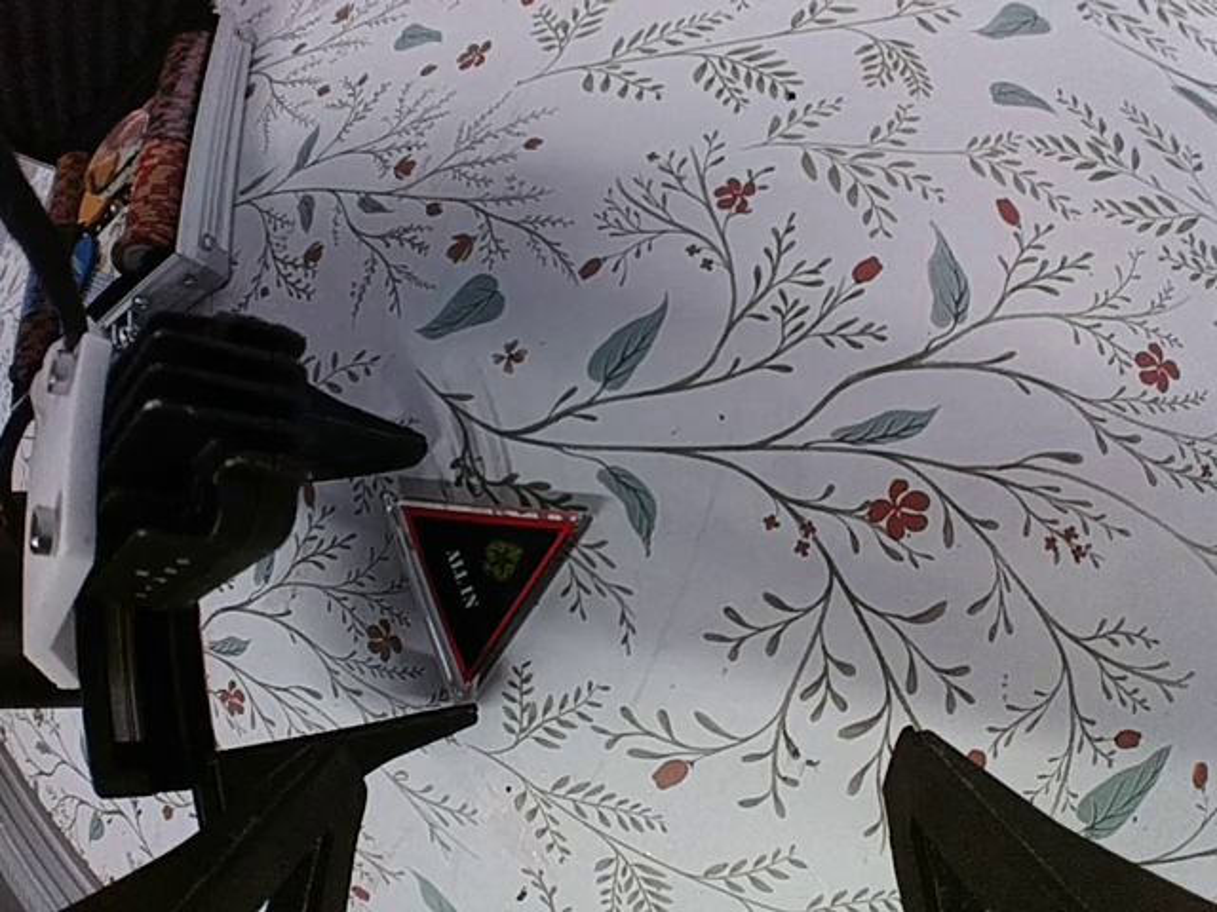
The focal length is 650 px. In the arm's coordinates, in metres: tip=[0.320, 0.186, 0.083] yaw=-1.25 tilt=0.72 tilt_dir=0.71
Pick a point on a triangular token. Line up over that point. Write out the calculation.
Triangular token: pixel (483, 561)
Spot straight below the gripper: (710, 701)
Error right in the image ≈ -0.065 m
Error up in the image ≈ 0.041 m
Image right, in the arm's axes = (cos(yaw), sin(yaw)) = (cos(-1.25), sin(-1.25)) = (0.315, -0.949)
Image up, in the arm's axes = (-sin(yaw), cos(yaw)) = (0.949, 0.315)
Move = error right × image right + error up × image up = -0.065 × (0.315, -0.949) + 0.041 × (0.949, 0.315) = (0.018, 0.075) m
Target = tip + move = (0.320, 0.186) + (0.018, 0.075) = (0.338, 0.261) m
Distance to move = √(0.018² + 0.075²) = 0.077 m
Lined up before moving (within 0.02 m)? 0.077 ≥ 0.02, so no
